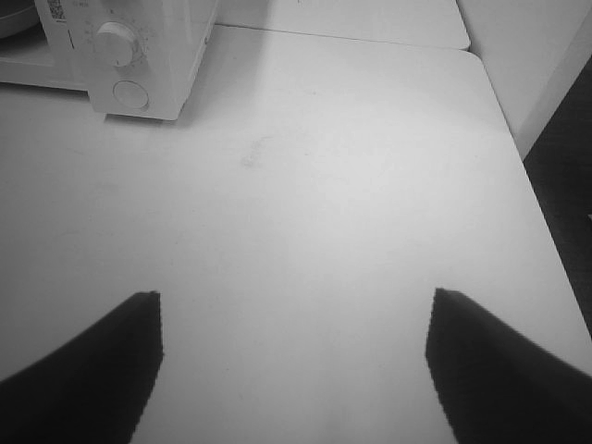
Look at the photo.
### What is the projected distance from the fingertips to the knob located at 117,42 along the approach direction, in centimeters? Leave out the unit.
34.2

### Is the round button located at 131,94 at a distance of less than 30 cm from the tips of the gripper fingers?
Nope

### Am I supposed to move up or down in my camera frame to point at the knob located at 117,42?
up

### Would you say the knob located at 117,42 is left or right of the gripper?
left

